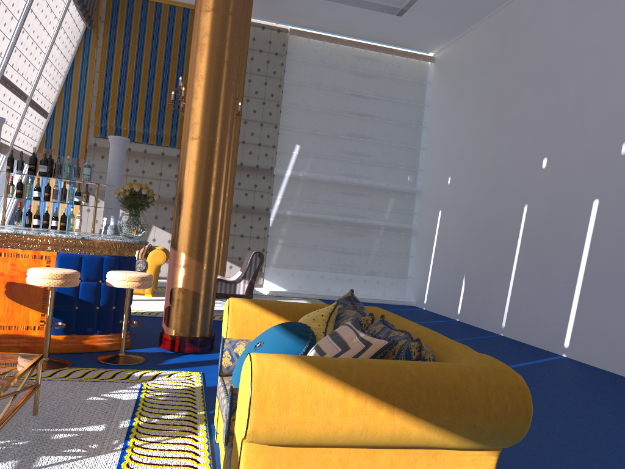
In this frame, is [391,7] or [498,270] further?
[391,7]

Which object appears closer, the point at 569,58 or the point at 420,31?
the point at 569,58

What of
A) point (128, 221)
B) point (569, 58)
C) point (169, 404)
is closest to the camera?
point (169, 404)

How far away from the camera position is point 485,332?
904cm

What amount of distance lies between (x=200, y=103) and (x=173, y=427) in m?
3.21

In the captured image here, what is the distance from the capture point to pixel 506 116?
9.39 m

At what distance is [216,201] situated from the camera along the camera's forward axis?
539 centimetres

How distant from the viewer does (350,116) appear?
39.7ft

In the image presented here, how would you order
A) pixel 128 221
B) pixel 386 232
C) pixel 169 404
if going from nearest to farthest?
1. pixel 169 404
2. pixel 128 221
3. pixel 386 232

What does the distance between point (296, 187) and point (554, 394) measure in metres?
7.68

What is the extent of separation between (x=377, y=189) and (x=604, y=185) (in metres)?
5.82

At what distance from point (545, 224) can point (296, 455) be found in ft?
23.6

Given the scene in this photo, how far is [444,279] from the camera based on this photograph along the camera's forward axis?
11.0m

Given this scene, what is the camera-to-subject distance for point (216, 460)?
2.91 meters

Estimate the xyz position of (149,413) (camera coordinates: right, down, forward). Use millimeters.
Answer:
(-1130, 1121, 3499)

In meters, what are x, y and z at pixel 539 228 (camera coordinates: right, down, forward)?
(3.27, -0.18, 8.21)

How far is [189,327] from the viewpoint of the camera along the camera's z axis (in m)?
5.30

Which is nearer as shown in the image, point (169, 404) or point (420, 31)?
point (169, 404)

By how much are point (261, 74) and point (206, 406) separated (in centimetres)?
928

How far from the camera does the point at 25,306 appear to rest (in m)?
4.71

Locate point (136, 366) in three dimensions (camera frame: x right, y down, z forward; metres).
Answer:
(-1.62, 1.09, 4.68)

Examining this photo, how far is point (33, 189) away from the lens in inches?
232

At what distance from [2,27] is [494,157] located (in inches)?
311
